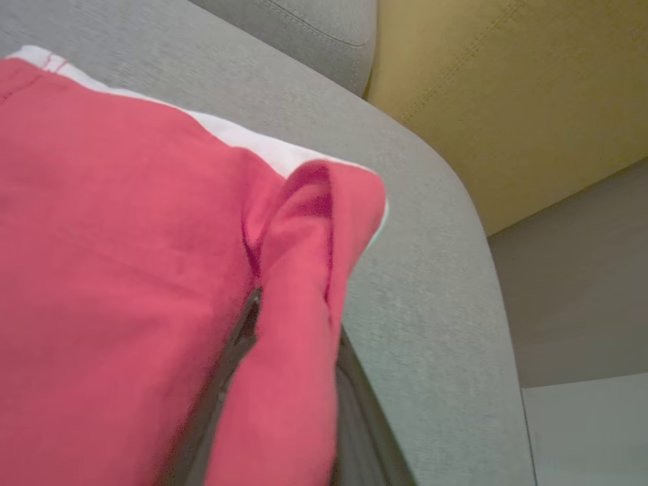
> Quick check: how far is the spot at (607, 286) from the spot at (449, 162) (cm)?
My estimate is 25.6 cm.
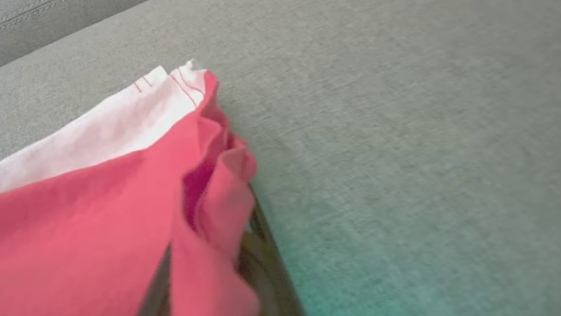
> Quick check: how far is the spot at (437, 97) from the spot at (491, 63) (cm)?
My estimate is 3.2 cm.
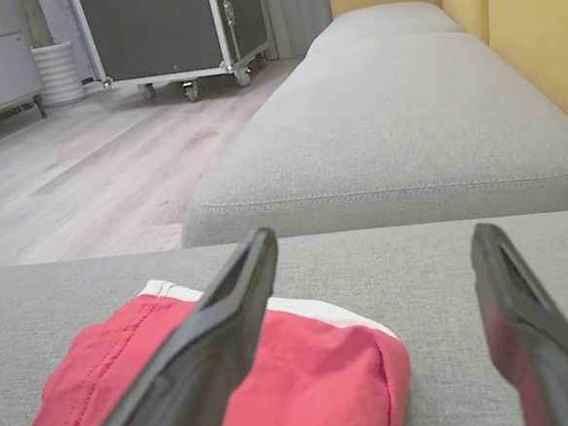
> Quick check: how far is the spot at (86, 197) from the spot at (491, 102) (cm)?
My estimate is 136.6 cm.
